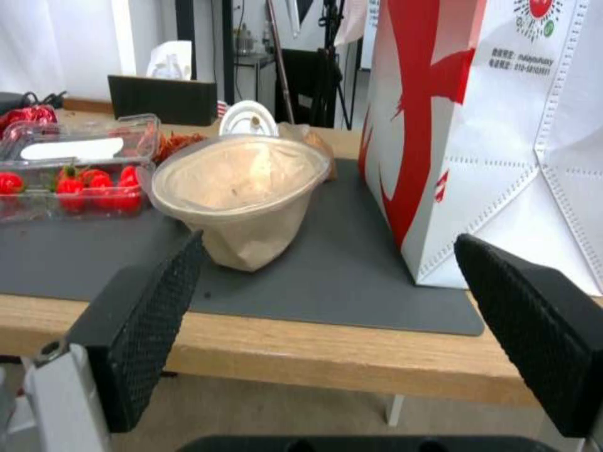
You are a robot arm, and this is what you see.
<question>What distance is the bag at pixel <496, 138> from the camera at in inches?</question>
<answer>about 9.5 inches</answer>
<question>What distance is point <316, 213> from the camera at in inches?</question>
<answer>about 15.7 inches</answer>
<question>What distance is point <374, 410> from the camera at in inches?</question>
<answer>about 44.3 inches</answer>
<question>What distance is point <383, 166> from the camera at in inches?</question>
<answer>about 14.5 inches</answer>
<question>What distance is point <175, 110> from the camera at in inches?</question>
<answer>about 28.8 inches</answer>
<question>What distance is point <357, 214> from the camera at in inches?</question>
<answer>about 16.0 inches</answer>
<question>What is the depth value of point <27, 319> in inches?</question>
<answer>about 8.8 inches</answer>
